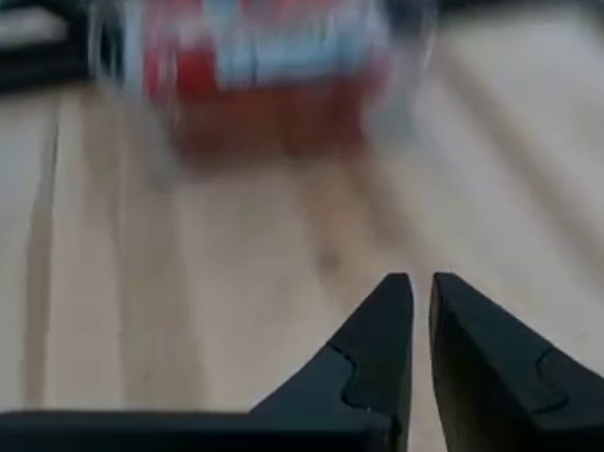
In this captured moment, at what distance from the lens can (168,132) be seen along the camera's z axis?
18.07 inches

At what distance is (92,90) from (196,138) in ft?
0.486

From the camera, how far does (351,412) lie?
59 millimetres

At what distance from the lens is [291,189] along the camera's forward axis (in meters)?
0.433

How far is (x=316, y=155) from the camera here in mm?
455

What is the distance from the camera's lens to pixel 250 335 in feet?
1.159

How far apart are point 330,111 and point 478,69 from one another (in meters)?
0.165

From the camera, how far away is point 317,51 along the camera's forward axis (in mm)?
405

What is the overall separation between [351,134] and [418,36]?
167 millimetres

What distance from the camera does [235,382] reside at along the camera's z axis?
0.333 m

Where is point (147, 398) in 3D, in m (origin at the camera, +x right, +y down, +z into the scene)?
(-0.085, 0.096, 0.333)

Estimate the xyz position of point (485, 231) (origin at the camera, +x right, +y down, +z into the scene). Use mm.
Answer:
(128, 4, 389)

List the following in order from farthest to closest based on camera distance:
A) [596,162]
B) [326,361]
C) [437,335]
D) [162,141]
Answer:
1. [162,141]
2. [596,162]
3. [437,335]
4. [326,361]

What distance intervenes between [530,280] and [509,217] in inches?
2.19

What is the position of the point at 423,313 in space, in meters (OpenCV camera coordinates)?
(0.020, 0.014, 0.092)

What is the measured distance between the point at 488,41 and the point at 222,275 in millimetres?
363

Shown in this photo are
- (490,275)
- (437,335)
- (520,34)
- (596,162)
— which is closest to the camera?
(437,335)

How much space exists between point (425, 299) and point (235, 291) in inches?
11.50

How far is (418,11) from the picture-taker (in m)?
0.581

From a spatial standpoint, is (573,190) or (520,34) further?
(520,34)

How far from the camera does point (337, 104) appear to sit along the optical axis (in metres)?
0.450

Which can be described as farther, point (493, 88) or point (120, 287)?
point (493, 88)

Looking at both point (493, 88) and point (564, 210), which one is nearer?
point (564, 210)
